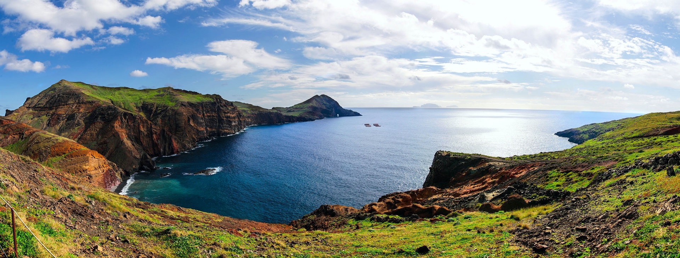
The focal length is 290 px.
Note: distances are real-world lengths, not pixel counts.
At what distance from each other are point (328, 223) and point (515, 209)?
24.5 metres

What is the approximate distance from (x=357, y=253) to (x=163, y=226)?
18.1m

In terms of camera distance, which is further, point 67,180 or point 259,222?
point 259,222

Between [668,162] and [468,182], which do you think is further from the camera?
[468,182]

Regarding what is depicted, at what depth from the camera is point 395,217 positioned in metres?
38.7

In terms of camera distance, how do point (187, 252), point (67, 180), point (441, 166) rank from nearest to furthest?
point (187, 252) → point (67, 180) → point (441, 166)

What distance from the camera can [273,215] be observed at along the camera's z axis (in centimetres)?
5541

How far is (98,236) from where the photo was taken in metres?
18.6

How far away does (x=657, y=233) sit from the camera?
13.0 m

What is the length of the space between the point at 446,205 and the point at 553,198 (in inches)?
557

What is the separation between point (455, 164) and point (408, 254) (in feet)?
141

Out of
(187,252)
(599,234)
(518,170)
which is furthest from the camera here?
(518,170)

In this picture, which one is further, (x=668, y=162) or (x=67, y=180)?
(x=67, y=180)

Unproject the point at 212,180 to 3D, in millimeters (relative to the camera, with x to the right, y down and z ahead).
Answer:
(-34143, 13724, 77000)

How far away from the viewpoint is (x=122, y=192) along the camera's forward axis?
65500mm

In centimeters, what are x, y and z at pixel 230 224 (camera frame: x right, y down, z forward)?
(-1486, 1298, 3906)

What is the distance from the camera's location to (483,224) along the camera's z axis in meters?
26.9

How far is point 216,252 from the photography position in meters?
20.8

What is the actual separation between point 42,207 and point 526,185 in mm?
48899

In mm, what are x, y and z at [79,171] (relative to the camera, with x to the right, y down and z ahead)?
(-57187, 9382, 63125)

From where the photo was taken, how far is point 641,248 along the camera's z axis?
1262cm

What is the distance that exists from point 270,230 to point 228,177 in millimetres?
45603

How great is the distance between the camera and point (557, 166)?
43.1 metres
